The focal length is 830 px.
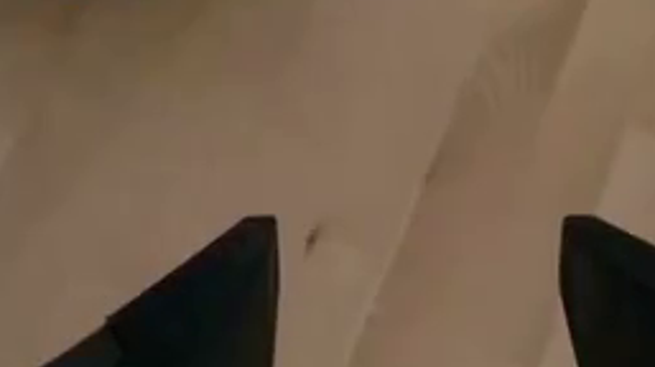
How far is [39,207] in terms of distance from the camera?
0.355 m

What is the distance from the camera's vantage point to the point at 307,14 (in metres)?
0.386

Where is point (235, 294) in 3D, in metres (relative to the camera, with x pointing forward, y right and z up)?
(0.083, -0.009, -0.011)

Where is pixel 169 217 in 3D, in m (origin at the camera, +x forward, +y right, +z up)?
(0.365, -0.069, -0.014)

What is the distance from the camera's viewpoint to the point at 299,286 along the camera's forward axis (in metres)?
0.374

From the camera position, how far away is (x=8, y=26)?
358 mm

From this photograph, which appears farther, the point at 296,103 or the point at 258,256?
the point at 296,103

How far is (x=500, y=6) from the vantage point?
0.406 metres

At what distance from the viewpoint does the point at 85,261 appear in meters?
0.357

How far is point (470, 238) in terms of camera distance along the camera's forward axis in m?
0.392

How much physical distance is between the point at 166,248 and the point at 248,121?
0.067m

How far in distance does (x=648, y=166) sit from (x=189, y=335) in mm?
383

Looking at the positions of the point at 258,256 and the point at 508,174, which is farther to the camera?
the point at 508,174

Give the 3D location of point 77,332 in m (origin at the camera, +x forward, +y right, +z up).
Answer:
(0.354, -0.104, -0.062)

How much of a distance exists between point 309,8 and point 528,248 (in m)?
0.155

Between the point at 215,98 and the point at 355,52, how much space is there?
7.0 cm

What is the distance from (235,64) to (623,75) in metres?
0.198

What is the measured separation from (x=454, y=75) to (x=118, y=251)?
176 millimetres

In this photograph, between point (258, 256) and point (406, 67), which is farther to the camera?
point (406, 67)

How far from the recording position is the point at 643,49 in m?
0.420

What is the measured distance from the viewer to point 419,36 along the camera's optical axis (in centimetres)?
39.6
